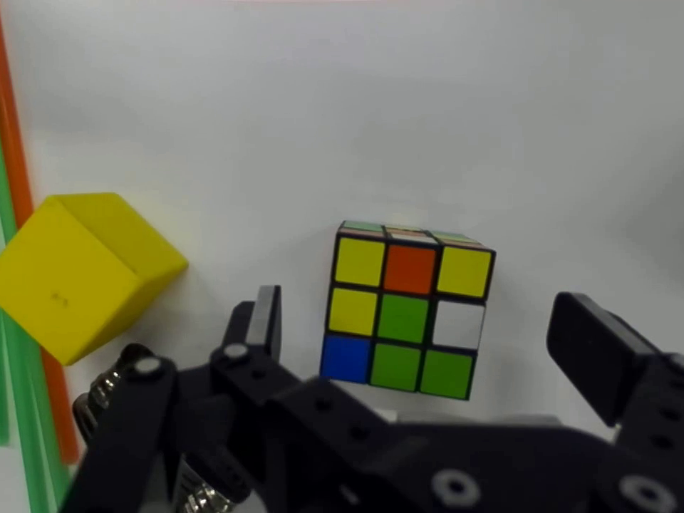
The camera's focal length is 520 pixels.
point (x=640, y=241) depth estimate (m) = 0.237
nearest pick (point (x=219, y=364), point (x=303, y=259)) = point (x=219, y=364)
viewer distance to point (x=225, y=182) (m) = 0.241
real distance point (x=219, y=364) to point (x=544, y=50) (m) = 0.196
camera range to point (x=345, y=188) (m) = 0.239
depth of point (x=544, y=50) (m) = 0.228
